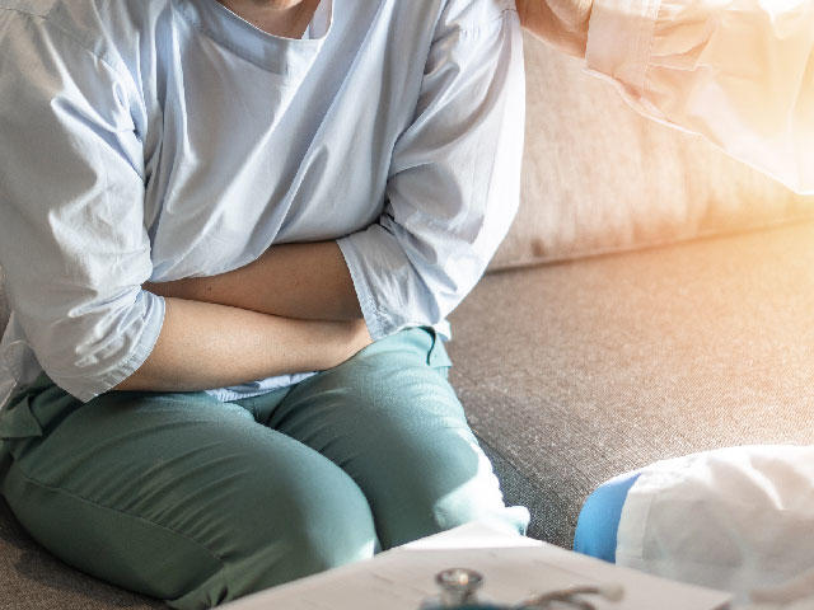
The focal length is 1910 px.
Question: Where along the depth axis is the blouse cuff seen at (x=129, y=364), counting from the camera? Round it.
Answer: I'd estimate 1.9 m.

